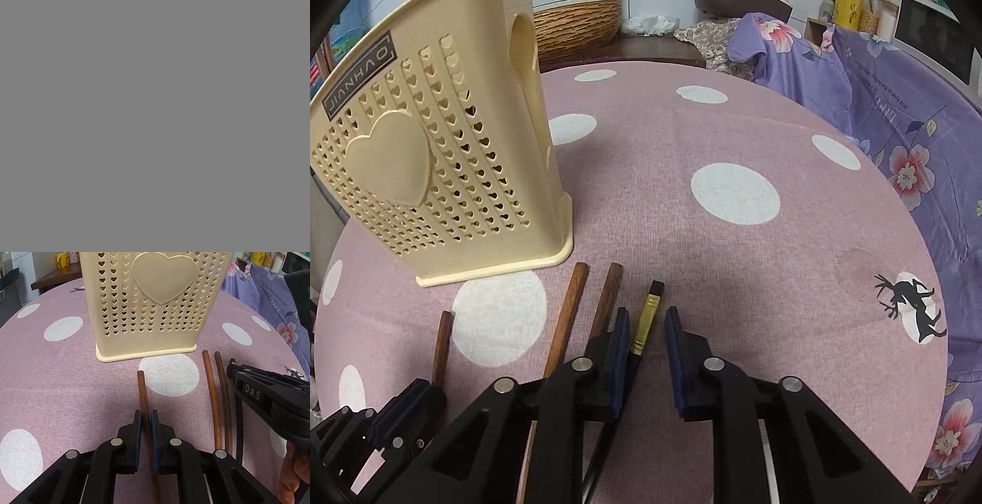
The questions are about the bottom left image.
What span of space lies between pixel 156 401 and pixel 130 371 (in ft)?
0.145

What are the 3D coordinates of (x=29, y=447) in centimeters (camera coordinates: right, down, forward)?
(-11.9, 6.8, 8.9)

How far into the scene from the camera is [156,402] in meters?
0.141

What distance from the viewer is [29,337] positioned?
17.3 cm

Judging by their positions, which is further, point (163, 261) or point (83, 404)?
point (83, 404)

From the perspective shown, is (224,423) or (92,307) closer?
(92,307)

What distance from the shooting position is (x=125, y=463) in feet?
0.212

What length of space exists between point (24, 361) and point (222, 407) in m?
0.267

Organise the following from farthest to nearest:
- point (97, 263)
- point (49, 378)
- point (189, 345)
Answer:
point (189, 345) > point (49, 378) > point (97, 263)

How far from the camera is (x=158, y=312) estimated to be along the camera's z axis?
0.424 ft

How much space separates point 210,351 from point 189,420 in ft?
0.376

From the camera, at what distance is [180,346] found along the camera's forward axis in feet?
0.595

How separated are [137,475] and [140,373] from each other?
0.338 ft

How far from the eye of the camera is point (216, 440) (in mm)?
121

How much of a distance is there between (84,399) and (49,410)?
0.136ft

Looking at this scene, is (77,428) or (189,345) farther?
(189,345)

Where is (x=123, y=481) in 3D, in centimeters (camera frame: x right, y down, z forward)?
(-2.4, 8.3, 9.4)

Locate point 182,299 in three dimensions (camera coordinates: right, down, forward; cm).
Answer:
(2.8, -7.6, 12.7)

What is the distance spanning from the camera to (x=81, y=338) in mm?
182

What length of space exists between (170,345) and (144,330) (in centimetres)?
4.3

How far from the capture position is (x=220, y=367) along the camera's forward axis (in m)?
0.178

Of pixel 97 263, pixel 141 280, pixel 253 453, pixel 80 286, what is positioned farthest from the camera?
pixel 80 286

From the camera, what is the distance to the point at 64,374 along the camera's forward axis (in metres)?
0.144
